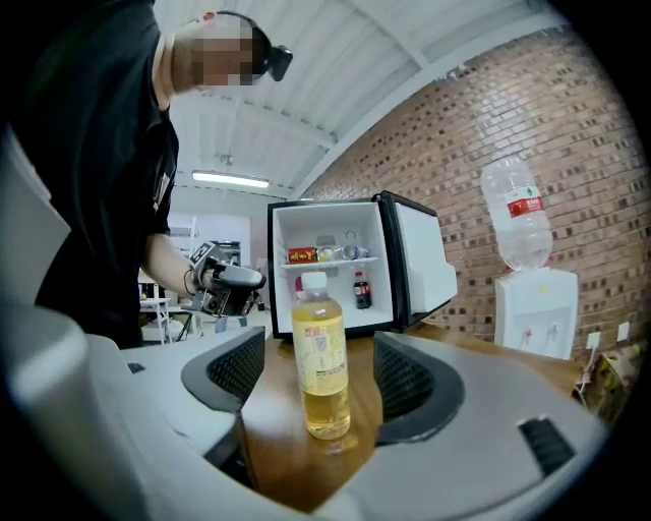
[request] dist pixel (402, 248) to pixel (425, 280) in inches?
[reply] 5.2
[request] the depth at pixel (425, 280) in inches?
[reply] 17.9
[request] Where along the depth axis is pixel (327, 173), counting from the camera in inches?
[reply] 85.1
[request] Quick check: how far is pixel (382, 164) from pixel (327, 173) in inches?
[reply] 40.7
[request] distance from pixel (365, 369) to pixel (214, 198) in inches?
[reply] 154.4
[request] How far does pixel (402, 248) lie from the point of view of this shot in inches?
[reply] 19.2
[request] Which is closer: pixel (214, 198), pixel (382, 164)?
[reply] pixel (382, 164)
